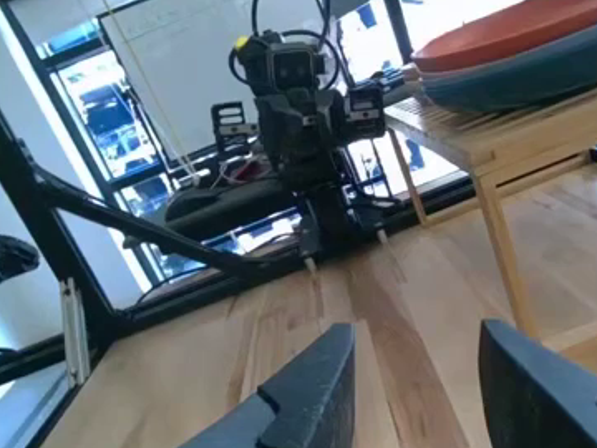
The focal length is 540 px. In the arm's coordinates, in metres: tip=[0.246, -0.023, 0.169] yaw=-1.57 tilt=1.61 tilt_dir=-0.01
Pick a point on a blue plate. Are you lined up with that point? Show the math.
Blue plate: at (543, 78)
Spot straight below the gripper: below the image
Gap right in the image ≈ 0.106 m
Gap up in the image ≈ 0.246 m
Image right, in the arm's axes = (cos(yaw), sin(yaw)) = (cos(-1.57), sin(-1.57)) = (0.001, -1.000)
Image up, in the arm's axes = (-sin(yaw), cos(yaw)) = (1.000, 0.001)
Move = gap right * image right + gap up * image up = 0.106 * (0.001, -1.000) + 0.246 * (1.000, 0.001) = (0.246, -0.106) m
Goal = tip + move = (0.246, -0.023) + (0.246, -0.106) = (0.492, -0.129) m
Length of the move = sqrt(0.246^2 + (-0.106)^2) = 0.268 m
Lined up (within 0.02 m)? 0.268 >= 0.02, so no
